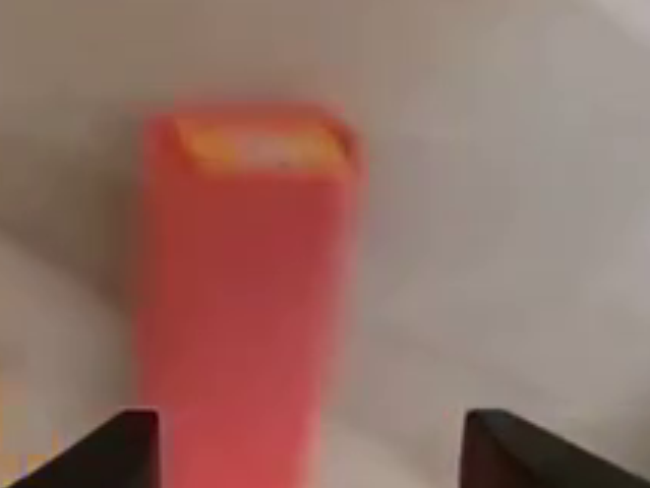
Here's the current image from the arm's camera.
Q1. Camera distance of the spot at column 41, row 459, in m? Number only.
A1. 0.14

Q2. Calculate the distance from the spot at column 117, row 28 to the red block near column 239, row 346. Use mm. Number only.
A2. 40

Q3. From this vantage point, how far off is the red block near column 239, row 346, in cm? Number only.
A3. 12

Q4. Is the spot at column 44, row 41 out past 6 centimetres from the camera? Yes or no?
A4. Yes

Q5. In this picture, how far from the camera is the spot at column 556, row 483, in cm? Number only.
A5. 9

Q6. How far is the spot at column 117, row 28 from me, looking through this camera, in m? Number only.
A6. 0.11

